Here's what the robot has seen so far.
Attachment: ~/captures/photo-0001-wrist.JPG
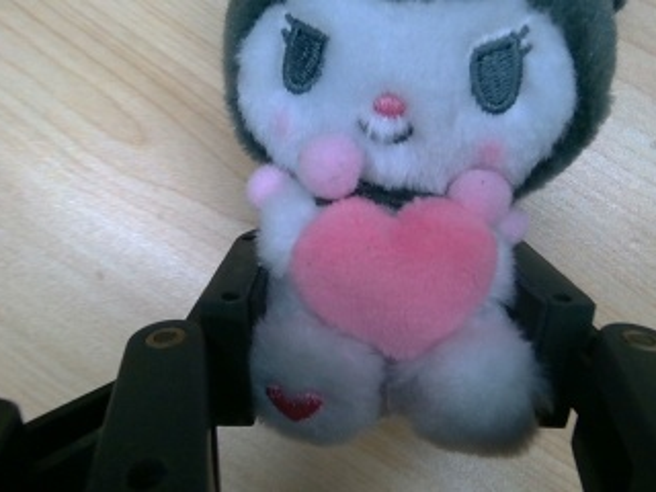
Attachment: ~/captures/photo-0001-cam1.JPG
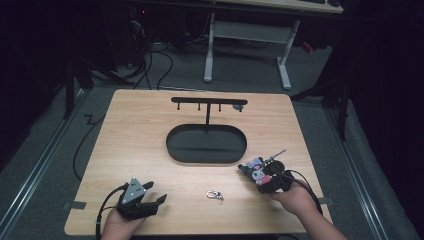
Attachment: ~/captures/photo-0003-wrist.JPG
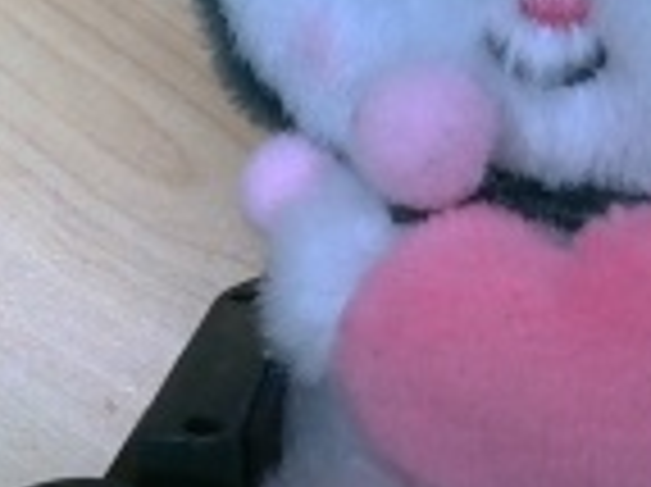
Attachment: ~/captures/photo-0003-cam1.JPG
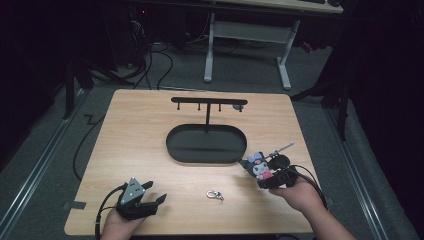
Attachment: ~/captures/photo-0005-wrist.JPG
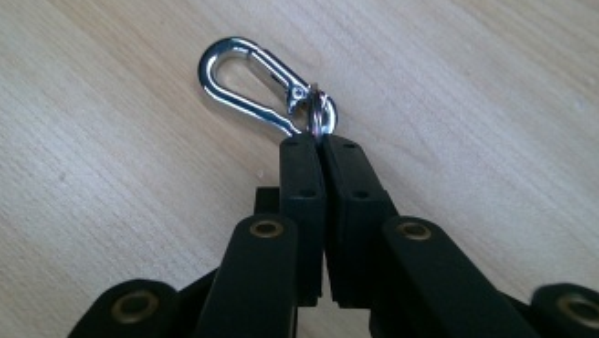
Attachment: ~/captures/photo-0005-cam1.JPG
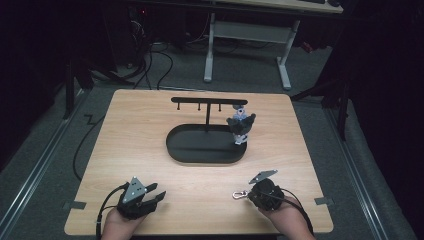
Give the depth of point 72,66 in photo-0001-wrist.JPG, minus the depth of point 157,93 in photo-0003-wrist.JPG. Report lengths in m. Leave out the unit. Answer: -0.047
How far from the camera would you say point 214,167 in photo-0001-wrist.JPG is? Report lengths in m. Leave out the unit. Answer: 0.126
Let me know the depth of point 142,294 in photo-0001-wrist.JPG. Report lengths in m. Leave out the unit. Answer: 0.129
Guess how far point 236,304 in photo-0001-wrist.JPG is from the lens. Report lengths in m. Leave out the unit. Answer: 0.073
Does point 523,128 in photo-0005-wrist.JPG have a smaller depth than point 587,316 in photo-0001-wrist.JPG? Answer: No.
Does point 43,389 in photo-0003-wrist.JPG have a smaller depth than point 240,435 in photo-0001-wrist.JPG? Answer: No.
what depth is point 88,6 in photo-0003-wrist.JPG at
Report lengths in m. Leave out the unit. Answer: 0.178
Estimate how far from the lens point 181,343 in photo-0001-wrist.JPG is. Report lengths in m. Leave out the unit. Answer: 0.068
